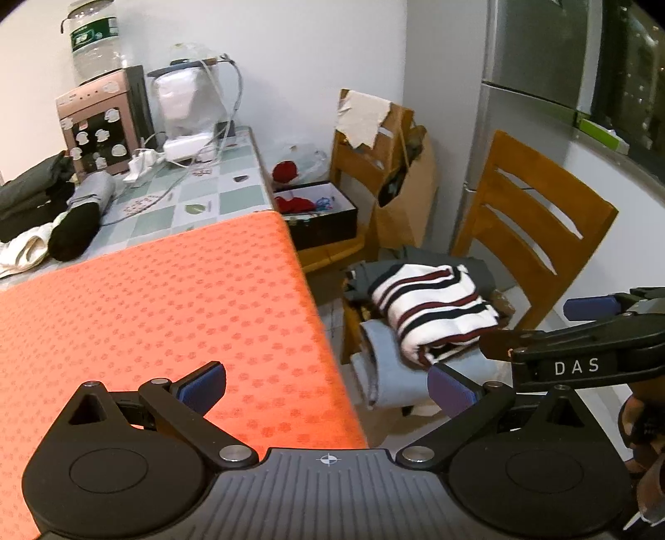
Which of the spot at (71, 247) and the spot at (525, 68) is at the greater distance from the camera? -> The spot at (525, 68)
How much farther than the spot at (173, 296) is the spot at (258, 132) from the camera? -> Roughly 27.4 inches
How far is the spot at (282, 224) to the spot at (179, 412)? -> Roughly 19.1 inches
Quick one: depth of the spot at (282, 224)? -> Roughly 21.0 inches
